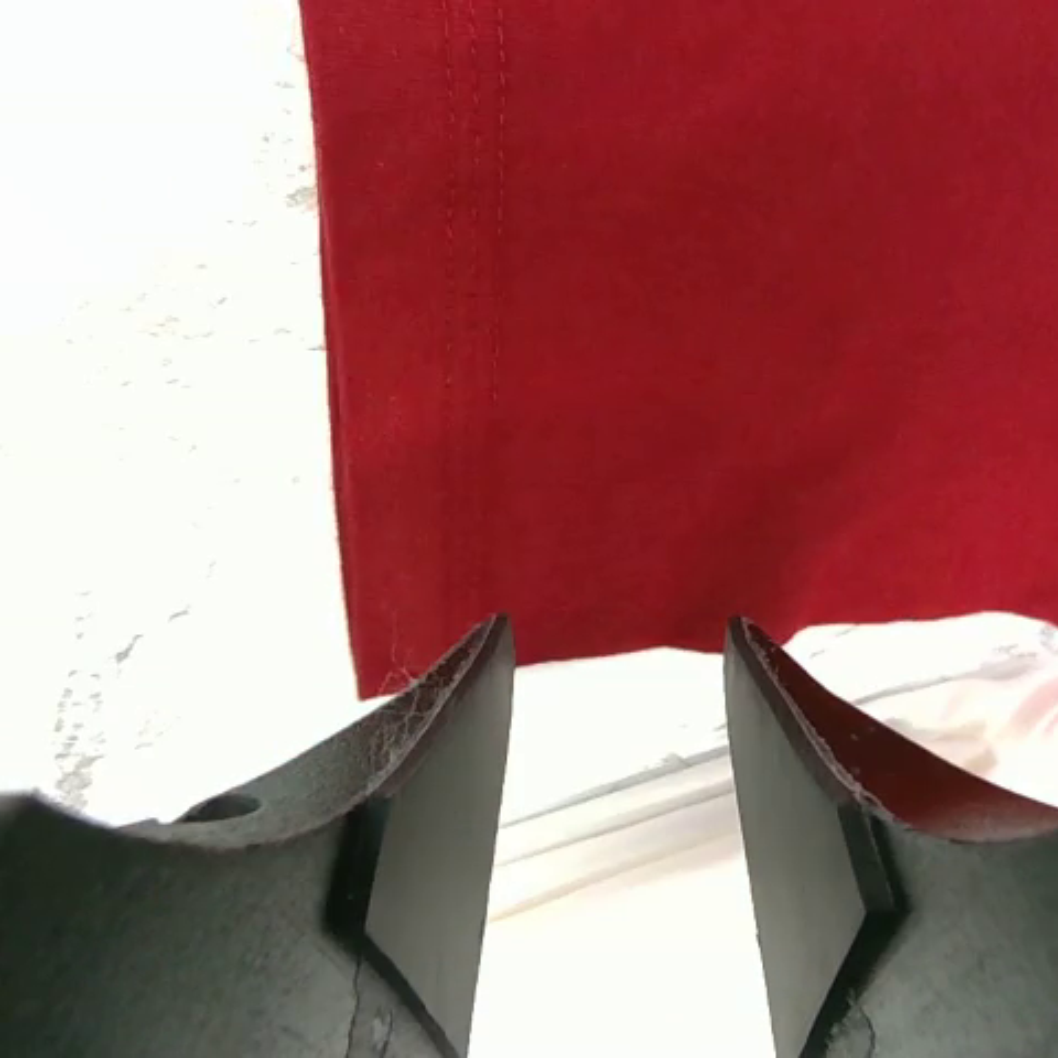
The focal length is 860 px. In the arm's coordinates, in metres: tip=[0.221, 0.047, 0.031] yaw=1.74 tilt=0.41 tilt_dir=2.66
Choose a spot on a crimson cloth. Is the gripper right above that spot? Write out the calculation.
Crimson cloth: at (790, 314)
Where the gripper would land: (588, 586)
Gap right in the image ≈ 0.036 m
Gap up in the image ≈ 0.051 m
Image right, in the arm's axes = (cos(yaw), sin(yaw)) = (cos(1.74), sin(1.74)) = (-0.168, 0.986)
Image up, in the arm's axes = (-sin(yaw), cos(yaw)) = (-0.986, -0.168)
Move = gap right × image right + gap up × image up = 0.036 × (-0.168, 0.986) + 0.051 × (-0.986, -0.168) = (-0.056, 0.027) m
New position = tip + move = (0.221, 0.047) + (-0.056, 0.027) = (0.165, 0.074) m
Distance to move = √((-0.056)² + 0.027²) = 0.062 m
Lined up (within 0.02 m)? 0.062 ≥ 0.02, so no
